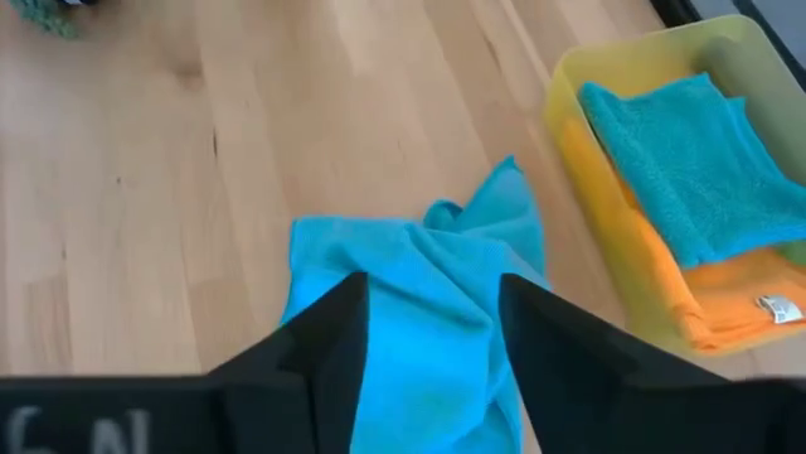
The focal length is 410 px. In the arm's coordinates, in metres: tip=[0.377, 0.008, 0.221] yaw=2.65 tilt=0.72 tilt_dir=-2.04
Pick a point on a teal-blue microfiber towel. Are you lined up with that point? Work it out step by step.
Teal-blue microfiber towel: pixel (416, 303)
Where the gripper would land, going straight down: (427, 346)
Offset right in the picture ~ -0.007 m
Offset up in the picture ~ 0.028 m
Picture right, in the arm's axes = (cos(yaw), sin(yaw)) = (cos(2.65), sin(2.65)) = (-0.882, 0.472)
Picture up, in the arm's axes = (-sin(yaw), cos(yaw)) = (-0.472, -0.882)
Move = offset right * picture right + offset up * picture up = -0.007 * (-0.882, 0.472) + 0.028 * (-0.472, -0.882) = (-0.007, -0.028) m
Goal = tip + move = (0.377, 0.008) + (-0.007, -0.028) = (0.370, -0.020) m
Distance to move = sqrt((-0.007)**2 + (-0.028)**2) = 0.029 m
Lined up (within 0.02 m)? 0.029 >= 0.02, so no
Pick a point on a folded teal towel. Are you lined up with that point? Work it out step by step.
Folded teal towel: pixel (693, 164)
Where the gripper would land, going straight down: (427, 346)
Offset right in the picture ~ 0.216 m
Offset up in the picture ~ 0.141 m
Picture right, in the arm's axes = (cos(yaw), sin(yaw)) = (cos(2.65), sin(2.65)) = (-0.882, 0.472)
Picture up, in the arm's axes = (-sin(yaw), cos(yaw)) = (-0.472, -0.882)
Move = offset right * picture right + offset up * picture up = 0.216 * (-0.882, 0.472) + 0.141 * (-0.472, -0.882) = (-0.257, -0.022) m
Goal = tip + move = (0.377, 0.008) + (-0.257, -0.022) = (0.120, -0.014) m
Distance to move = sqrt((-0.257)**2 + (-0.022)**2) = 0.258 m
Lined up (within 0.02 m)? 0.258 >= 0.02, so no
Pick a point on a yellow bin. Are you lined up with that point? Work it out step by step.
Yellow bin: pixel (568, 87)
Where the gripper would land, going straight down: (427, 346)
Offset right in the picture ~ 0.121 m
Offset up in the picture ~ 0.206 m
Picture right, in the arm's axes = (cos(yaw), sin(yaw)) = (cos(2.65), sin(2.65)) = (-0.882, 0.472)
Picture up, in the arm's axes = (-sin(yaw), cos(yaw)) = (-0.472, -0.882)
Move = offset right * picture right + offset up * picture up = 0.121 * (-0.882, 0.472) + 0.206 * (-0.472, -0.882) = (-0.204, -0.125) m
Goal = tip + move = (0.377, 0.008) + (-0.204, -0.125) = (0.173, -0.117) m
Distance to move = sqrt((-0.204)**2 + (-0.125)**2) = 0.239 m
Lined up (within 0.02 m)? 0.239 >= 0.02, so no
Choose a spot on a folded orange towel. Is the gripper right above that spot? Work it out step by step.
Folded orange towel: pixel (729, 303)
Where the gripper would land, going straight down: (427, 346)
Offset right in the picture ~ 0.210 m
Offset up in the picture ~ 0.029 m
Picture right, in the arm's axes = (cos(yaw), sin(yaw)) = (cos(2.65), sin(2.65)) = (-0.882, 0.472)
Picture up, in the arm's axes = (-sin(yaw), cos(yaw)) = (-0.472, -0.882)
Move = offset right * picture right + offset up * picture up = 0.210 * (-0.882, 0.472) + 0.029 * (-0.472, -0.882) = (-0.199, 0.074) m
Goal = tip + move = (0.377, 0.008) + (-0.199, 0.074) = (0.178, 0.082) m
Distance to move = sqrt((-0.199)**2 + 0.074**2) = 0.212 m
Lined up (within 0.02 m)? 0.212 >= 0.02, so no
